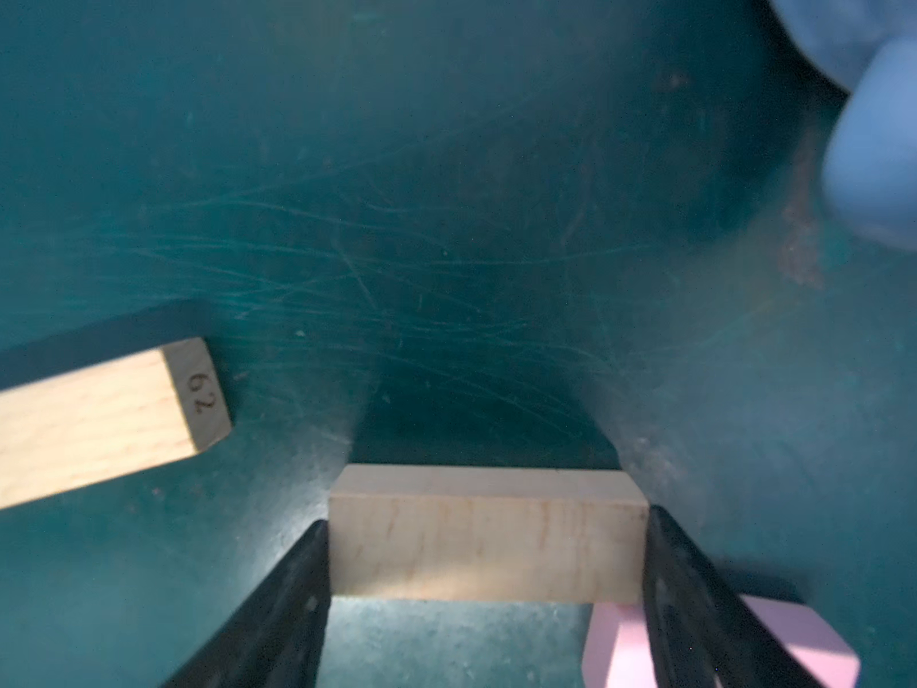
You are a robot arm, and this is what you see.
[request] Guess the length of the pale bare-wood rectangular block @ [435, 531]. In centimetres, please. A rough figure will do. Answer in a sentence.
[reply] The true length of the pale bare-wood rectangular block @ [435, 531], not its pixel size, is 7 cm.
